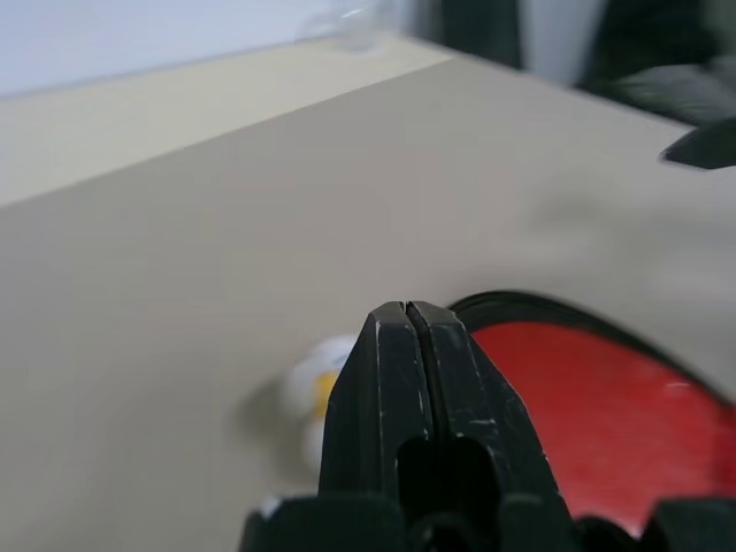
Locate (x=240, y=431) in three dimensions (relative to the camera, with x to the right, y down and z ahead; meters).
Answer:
(-0.058, 0.070, 0.208)

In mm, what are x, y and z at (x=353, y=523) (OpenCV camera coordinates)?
(-2, 26, 49)

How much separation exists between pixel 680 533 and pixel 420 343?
0.040 meters

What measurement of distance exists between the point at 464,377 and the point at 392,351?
0.012 meters

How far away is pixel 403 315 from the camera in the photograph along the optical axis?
85 millimetres

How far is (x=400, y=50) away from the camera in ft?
2.376

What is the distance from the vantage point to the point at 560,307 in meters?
0.299

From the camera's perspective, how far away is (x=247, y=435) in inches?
8.16

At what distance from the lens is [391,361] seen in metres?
0.070

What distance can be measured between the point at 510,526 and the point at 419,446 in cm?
1.4

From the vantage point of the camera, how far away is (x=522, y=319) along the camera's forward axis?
0.894ft

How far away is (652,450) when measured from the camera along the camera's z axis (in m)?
0.223

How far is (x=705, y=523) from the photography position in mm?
52

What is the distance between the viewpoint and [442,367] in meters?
0.069

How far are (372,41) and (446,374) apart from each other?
2.525 ft

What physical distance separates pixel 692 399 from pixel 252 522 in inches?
11.33

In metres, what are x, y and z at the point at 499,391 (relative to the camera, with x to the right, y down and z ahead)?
(0.020, 0.017, 0.068)
